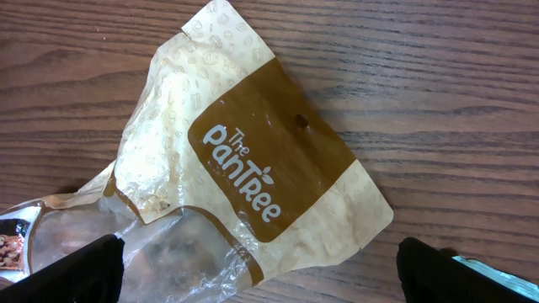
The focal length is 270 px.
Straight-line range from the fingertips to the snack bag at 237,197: two inches.
